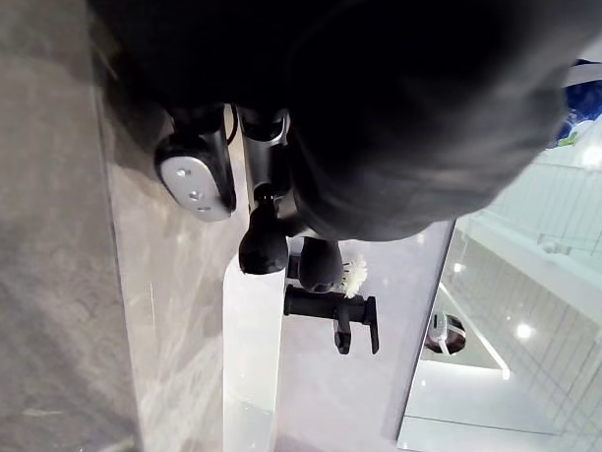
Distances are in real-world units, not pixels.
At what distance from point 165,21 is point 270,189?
60 millimetres

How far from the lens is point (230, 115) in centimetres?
14.2

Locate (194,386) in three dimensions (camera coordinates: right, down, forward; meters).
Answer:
(-0.047, 0.070, 0.127)

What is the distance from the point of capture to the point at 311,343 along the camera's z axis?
2.146 ft

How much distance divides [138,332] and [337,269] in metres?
0.069

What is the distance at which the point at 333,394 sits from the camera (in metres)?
0.691

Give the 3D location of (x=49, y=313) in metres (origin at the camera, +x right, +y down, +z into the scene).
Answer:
(-0.065, 0.023, 0.076)

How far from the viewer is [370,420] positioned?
712 mm

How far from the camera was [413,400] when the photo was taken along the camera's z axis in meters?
0.703

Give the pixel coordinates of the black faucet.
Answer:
(332, 317)

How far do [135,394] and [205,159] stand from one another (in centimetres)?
6.9

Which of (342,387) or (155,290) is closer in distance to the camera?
(155,290)

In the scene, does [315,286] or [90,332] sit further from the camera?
[315,286]

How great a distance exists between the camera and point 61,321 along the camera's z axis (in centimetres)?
7.7

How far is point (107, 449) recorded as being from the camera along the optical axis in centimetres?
8.9

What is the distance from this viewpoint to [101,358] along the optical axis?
0.262 feet
